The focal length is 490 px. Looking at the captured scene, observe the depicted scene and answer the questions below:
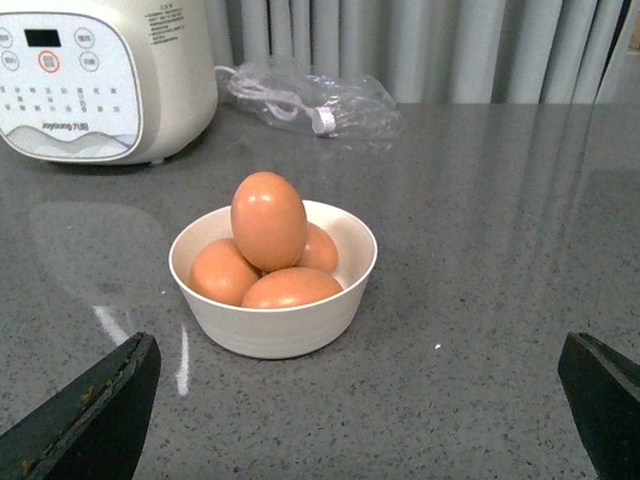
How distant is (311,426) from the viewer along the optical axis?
234 millimetres

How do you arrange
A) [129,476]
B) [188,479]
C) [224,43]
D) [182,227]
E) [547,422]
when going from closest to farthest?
1. [129,476]
2. [188,479]
3. [547,422]
4. [182,227]
5. [224,43]

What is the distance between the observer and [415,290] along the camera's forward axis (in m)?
0.327

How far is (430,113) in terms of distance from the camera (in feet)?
2.219

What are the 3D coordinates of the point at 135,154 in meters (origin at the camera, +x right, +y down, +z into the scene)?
(-0.177, -0.083, 0.468)

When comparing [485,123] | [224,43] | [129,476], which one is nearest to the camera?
[129,476]

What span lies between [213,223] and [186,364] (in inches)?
3.55

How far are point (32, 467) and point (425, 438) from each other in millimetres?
195

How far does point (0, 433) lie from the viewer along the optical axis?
228 mm

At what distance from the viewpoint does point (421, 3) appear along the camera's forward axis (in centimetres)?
65.5

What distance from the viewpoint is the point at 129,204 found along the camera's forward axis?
1.425 feet

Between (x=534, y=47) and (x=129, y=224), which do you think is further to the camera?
(x=534, y=47)

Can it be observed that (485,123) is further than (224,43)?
No

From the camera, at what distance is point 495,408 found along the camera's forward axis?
0.798ft

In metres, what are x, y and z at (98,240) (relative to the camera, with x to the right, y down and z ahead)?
(-0.173, 0.000, 0.380)

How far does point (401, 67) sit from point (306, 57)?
139 millimetres

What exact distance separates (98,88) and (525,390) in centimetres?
40.4

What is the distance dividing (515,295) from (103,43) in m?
0.377

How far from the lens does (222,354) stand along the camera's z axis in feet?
0.903

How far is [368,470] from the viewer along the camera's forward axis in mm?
214

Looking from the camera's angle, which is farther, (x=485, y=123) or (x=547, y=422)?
(x=485, y=123)

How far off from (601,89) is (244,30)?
1.735 feet

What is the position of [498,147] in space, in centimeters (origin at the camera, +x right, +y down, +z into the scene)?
(20.2, -10.5, 56.0)
